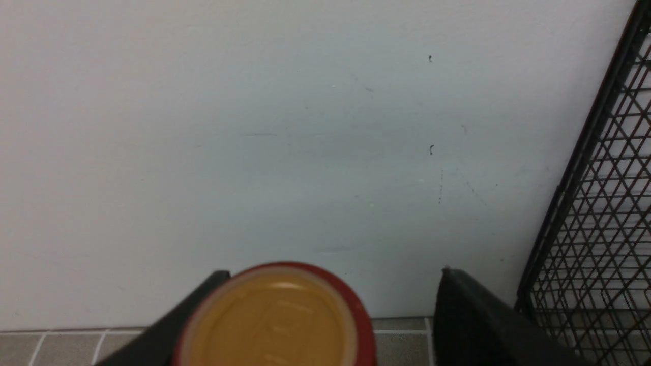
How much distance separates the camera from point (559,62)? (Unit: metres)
roughly 0.180 m
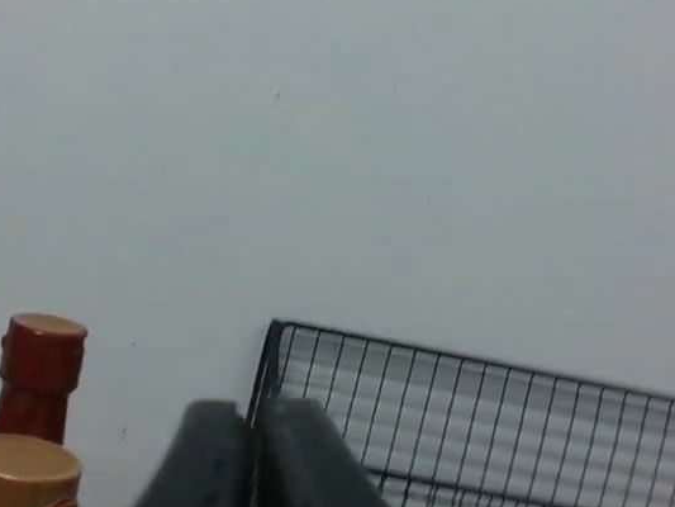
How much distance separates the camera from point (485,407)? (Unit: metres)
roughly 0.633 m
